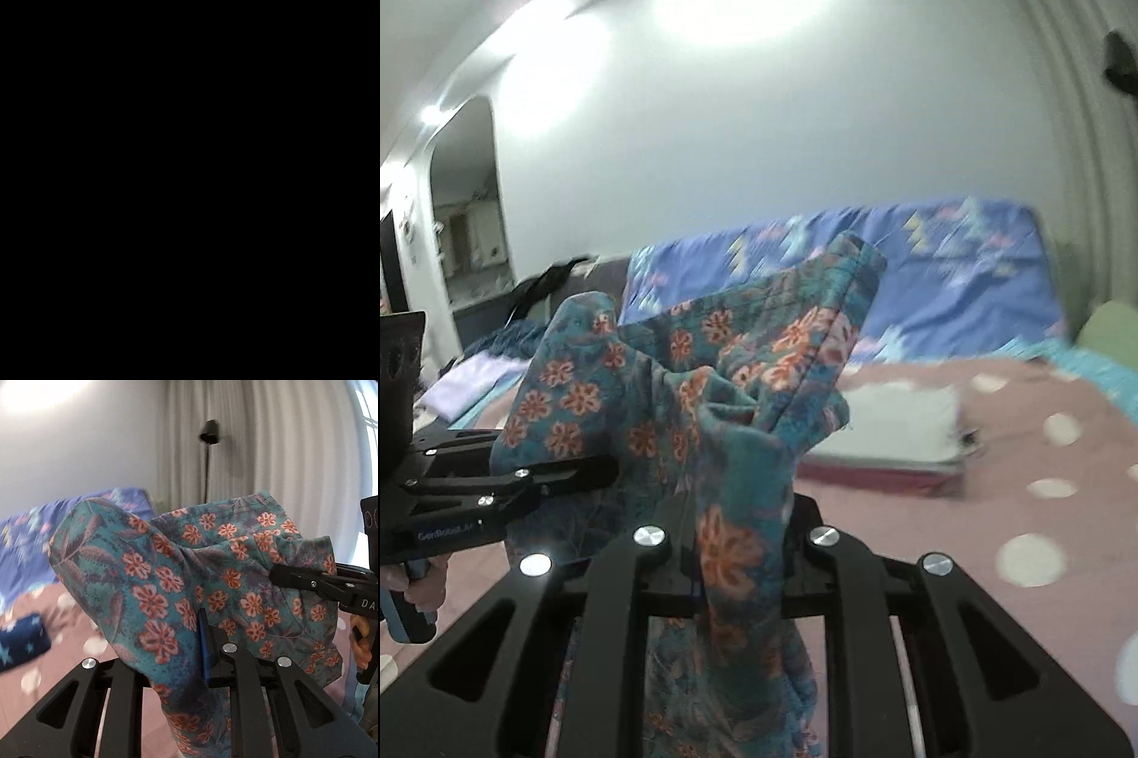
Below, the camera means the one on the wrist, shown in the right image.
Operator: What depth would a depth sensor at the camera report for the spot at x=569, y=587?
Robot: 6.5 cm.
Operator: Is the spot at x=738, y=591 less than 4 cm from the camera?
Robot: No.
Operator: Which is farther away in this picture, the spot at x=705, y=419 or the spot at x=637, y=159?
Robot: The spot at x=637, y=159.
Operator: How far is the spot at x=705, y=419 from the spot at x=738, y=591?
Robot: 4.2 cm.
